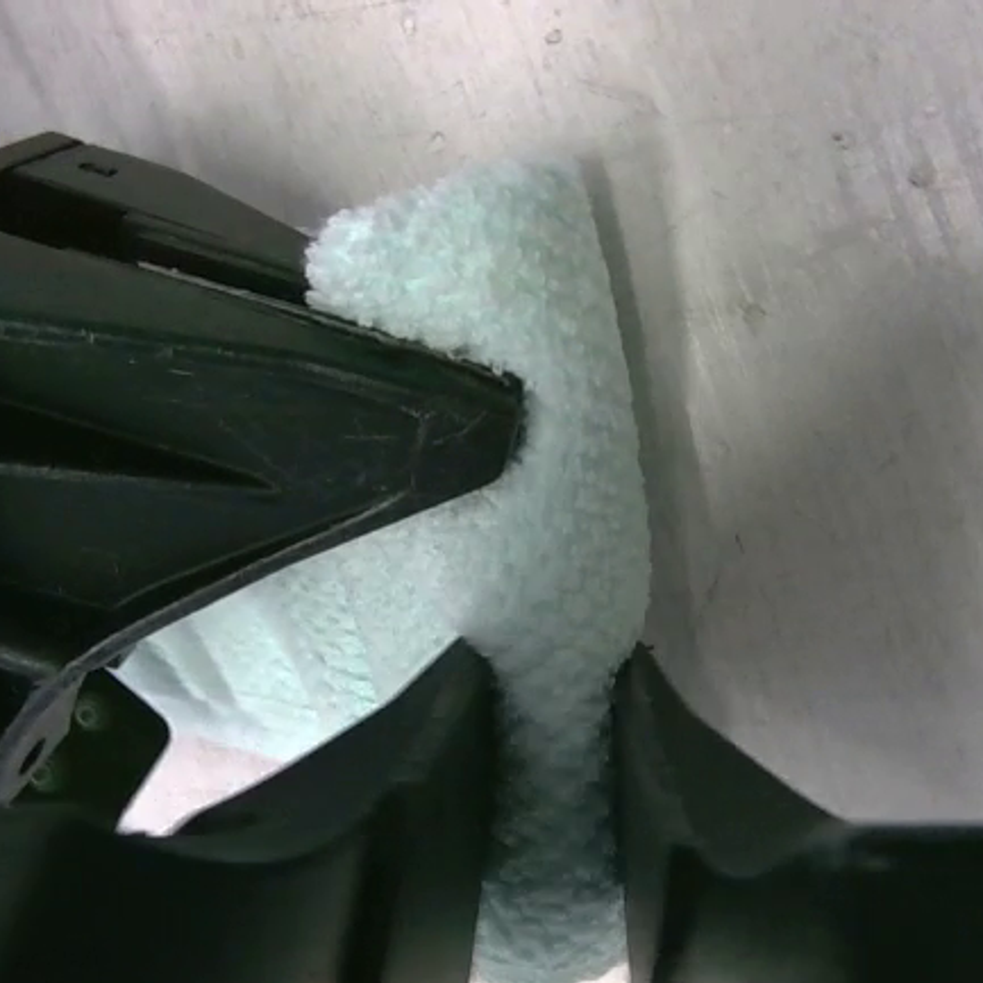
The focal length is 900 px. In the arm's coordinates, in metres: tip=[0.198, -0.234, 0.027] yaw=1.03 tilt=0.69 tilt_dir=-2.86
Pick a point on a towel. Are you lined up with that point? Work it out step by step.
Towel: pixel (477, 266)
Where the gripper would land if it went straight down: (602, 620)
Error right in the image ≈ -0.008 m
Error up in the image ≈ 0.063 m
Image right, in the arm's axes = (cos(yaw), sin(yaw)) = (cos(1.03), sin(1.03)) = (0.515, 0.857)
Image up, in the arm's axes = (-sin(yaw), cos(yaw)) = (-0.857, 0.515)
Move = error right × image right + error up × image up = -0.008 × (0.515, 0.857) + 0.063 × (-0.857, 0.515) = (-0.058, 0.026) m
Goal = tip + move = (0.198, -0.234) + (-0.058, 0.026) = (0.140, -0.208) m
Distance to move = √((-0.058)² + 0.026²) = 0.064 m
Lined up (within 0.02 m)? 0.064 ≥ 0.02, so no
